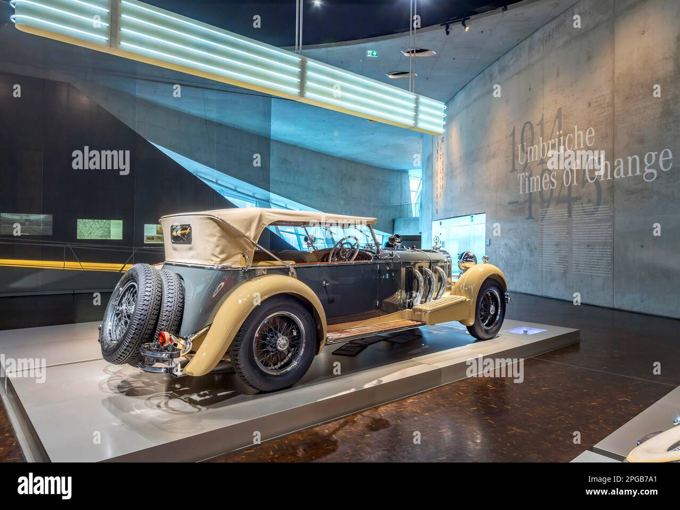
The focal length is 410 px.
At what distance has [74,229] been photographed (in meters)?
10.3

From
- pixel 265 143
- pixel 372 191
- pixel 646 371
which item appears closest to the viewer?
pixel 646 371

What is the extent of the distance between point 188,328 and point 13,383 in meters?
1.46

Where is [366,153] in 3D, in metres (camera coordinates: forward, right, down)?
(22.41, 1.46, -5.57)

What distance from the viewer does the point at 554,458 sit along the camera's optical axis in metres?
2.46

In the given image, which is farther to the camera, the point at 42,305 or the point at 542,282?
the point at 542,282

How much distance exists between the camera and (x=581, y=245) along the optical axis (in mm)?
8742

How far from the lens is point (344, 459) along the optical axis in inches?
95.0

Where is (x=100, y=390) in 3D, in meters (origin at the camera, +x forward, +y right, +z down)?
(3.11, -1.83, 1.03)

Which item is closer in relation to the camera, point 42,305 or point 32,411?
point 32,411

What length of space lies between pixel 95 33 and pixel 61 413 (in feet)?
10.2

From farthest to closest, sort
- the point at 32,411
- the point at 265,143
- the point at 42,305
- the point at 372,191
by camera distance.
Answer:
the point at 372,191 → the point at 265,143 → the point at 42,305 → the point at 32,411

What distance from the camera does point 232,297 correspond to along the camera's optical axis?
3.02 m

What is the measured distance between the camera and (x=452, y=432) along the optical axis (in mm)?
2786

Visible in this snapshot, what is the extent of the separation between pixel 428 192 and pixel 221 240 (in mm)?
15622

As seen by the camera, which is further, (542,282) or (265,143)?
(265,143)

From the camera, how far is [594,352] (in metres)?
4.92

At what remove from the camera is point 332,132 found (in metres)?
18.3

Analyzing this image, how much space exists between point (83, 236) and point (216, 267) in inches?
361

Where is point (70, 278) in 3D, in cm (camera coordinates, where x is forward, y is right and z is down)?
(1033, -684, 59)

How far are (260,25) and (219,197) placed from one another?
469 cm

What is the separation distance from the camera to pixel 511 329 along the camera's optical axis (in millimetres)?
5616

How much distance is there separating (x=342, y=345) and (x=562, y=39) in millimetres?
8917
